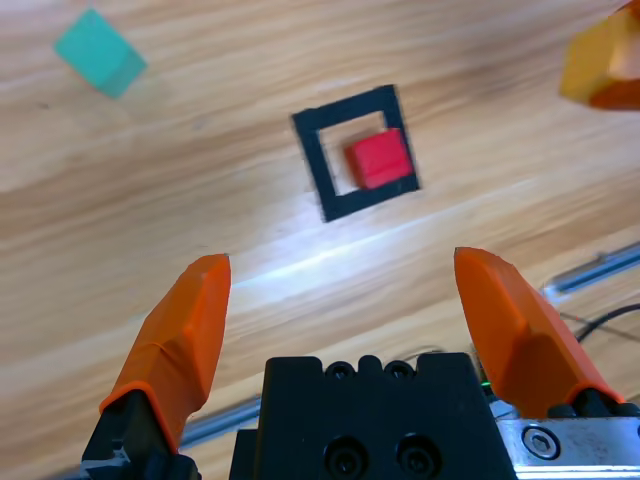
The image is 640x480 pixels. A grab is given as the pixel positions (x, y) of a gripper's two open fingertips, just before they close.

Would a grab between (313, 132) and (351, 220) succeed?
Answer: No

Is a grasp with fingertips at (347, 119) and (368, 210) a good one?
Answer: Yes

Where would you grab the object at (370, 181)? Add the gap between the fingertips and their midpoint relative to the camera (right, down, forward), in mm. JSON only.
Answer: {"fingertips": [[355, 123], [388, 196]], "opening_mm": 74, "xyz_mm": [49, -75, 360]}

